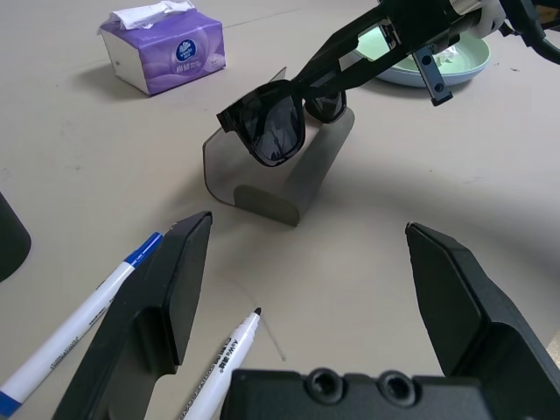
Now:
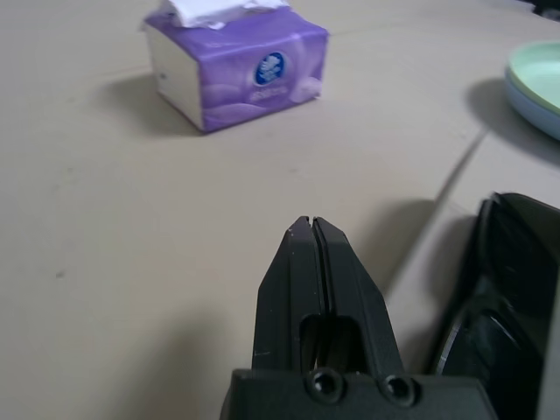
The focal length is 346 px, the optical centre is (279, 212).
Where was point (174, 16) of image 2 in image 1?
[119, 22]
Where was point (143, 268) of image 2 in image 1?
[122, 162]
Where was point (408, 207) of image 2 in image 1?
hidden
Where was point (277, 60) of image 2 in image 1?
[189, 44]
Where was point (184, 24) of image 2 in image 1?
[126, 28]
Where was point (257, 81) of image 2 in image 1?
[179, 59]
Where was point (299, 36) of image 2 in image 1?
[201, 27]
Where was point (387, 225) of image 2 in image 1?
hidden
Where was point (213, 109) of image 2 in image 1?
[153, 79]
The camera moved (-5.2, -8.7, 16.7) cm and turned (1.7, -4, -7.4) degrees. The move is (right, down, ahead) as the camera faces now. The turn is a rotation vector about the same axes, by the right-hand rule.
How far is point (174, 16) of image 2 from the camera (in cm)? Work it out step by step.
In image 1: (119, 22)
Lens distortion: small
Corrected for the turn = (119, 22) rotated by (-1.7, 4, 7.4) degrees = (173, 23)
Parallax in y = 23 − 16 = 7 px, too small to triangulate
Estimated depth ≈ 24.7 cm
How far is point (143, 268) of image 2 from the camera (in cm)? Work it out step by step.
In image 1: (122, 162)
Lens distortion: small
Corrected for the turn = (122, 162) rotated by (-1.7, 4, 7.4) degrees = (158, 156)
Parallax in y = 156 − 268 = -112 px
Pixels from centre = 156 − 212 = -56 px
Depth = (focal length × move down − pixels from centre × move ahead) / parallax = (346 × (-8.7) − (-56) × 16.7) / (-112) = (-3010.2 − (-935.2)) / (-112) = -2075 / (-112) = 18.5 cm
